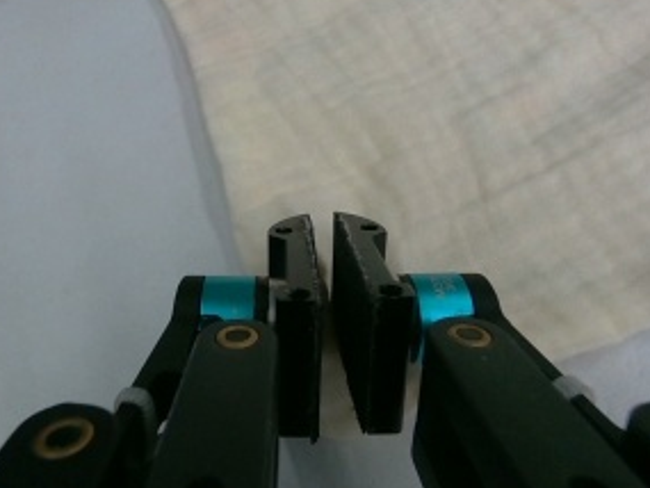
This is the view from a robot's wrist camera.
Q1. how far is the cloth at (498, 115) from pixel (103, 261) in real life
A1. 10.9cm.

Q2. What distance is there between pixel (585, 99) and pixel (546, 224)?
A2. 3.9cm.

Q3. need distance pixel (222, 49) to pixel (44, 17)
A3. 7.0cm.

